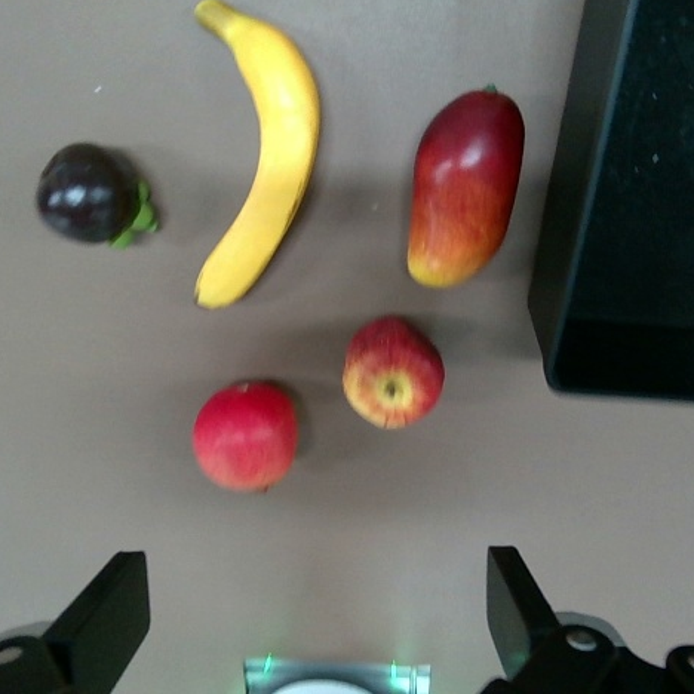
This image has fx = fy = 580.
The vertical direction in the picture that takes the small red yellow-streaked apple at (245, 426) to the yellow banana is up.
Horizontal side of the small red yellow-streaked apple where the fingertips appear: right
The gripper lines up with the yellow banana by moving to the left.
